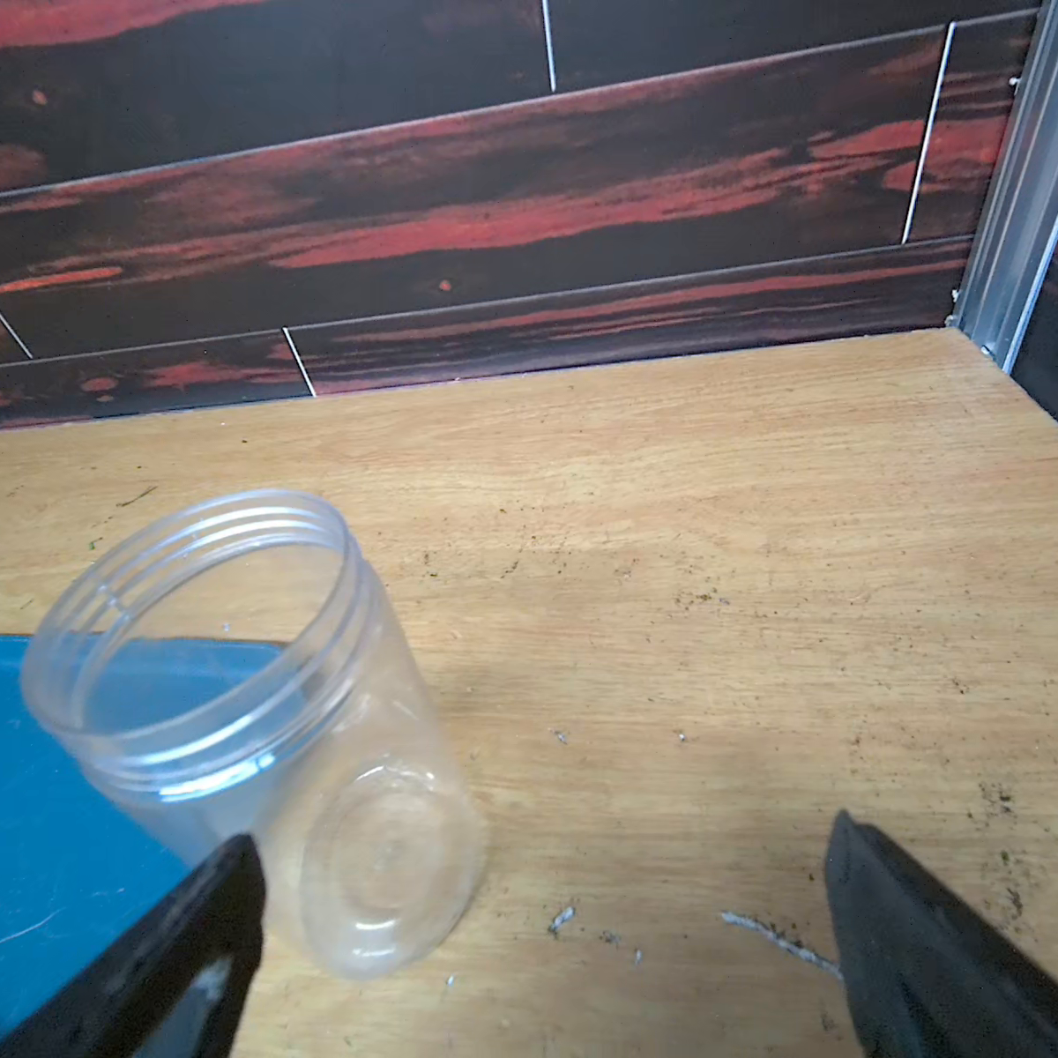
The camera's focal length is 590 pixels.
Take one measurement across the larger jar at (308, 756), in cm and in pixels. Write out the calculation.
Actual size ~ 13.4 cm
Endpoints: (124, 541), (453, 925)
Size in the image = sqrt((453 - 124)**2 + (925 - 541)**2) = 506 px
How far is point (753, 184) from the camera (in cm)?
37.7
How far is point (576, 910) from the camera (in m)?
0.174
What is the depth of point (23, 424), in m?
0.534
